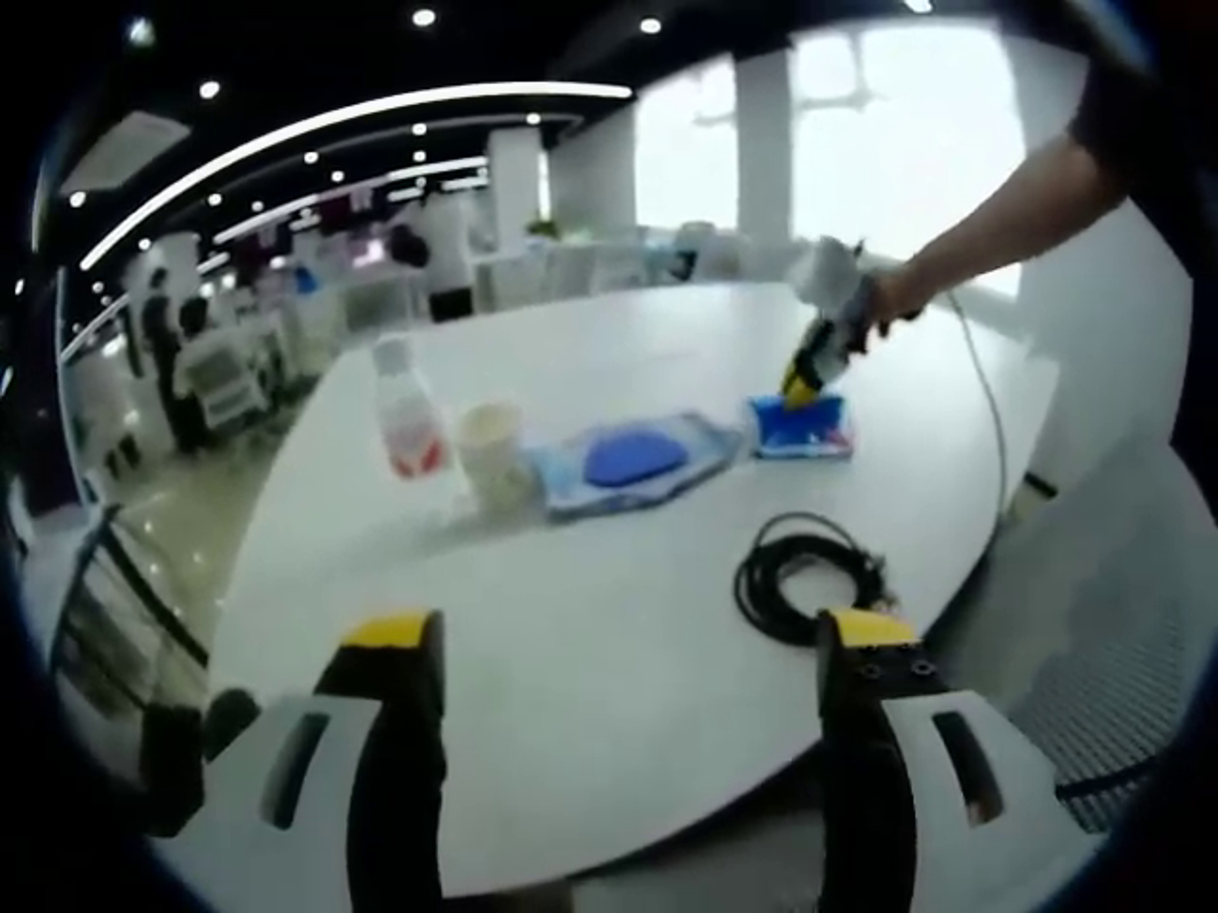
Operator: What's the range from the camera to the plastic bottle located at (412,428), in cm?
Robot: 28.6cm.
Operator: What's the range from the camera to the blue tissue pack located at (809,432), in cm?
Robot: 43.1cm.
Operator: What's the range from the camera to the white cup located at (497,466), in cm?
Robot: 33.0cm.
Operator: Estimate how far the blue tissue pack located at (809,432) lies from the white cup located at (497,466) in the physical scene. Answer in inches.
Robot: 13.3in.
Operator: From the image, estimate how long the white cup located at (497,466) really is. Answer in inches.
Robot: 3.9in.
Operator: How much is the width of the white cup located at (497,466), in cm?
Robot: 5.5cm.
